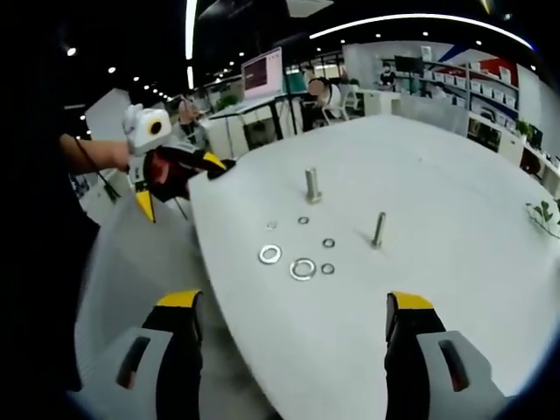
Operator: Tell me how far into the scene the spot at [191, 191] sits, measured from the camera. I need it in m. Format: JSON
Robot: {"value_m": 0.501}
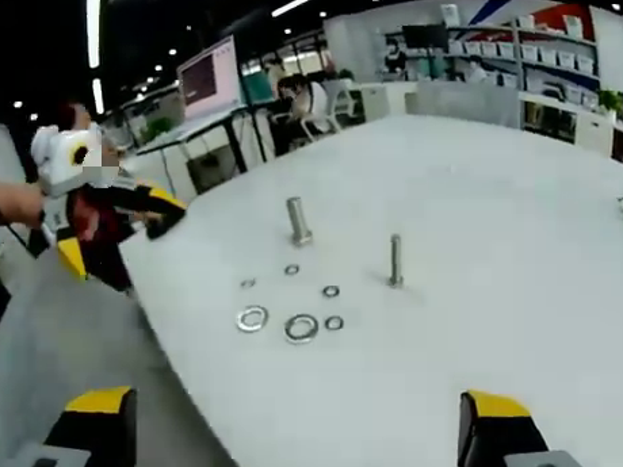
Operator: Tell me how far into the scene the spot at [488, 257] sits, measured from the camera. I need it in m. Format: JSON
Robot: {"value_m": 0.280}
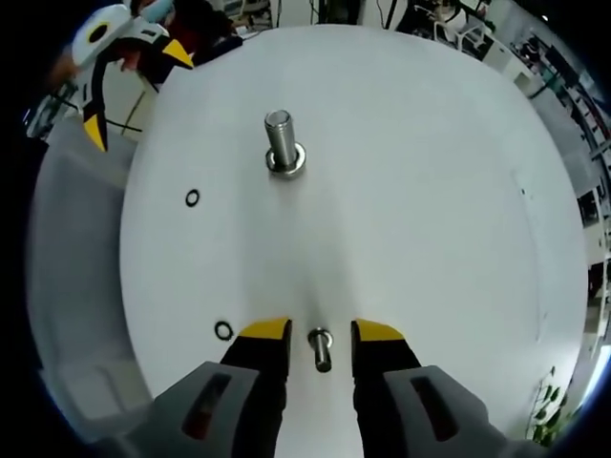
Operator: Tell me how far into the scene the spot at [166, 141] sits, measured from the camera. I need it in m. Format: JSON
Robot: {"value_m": 0.198}
